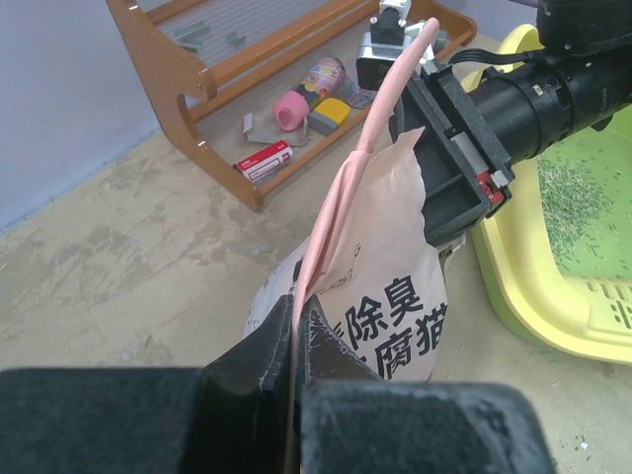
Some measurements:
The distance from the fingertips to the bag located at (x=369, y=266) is two inches.
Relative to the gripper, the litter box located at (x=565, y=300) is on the right.
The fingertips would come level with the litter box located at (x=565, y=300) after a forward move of three inches.
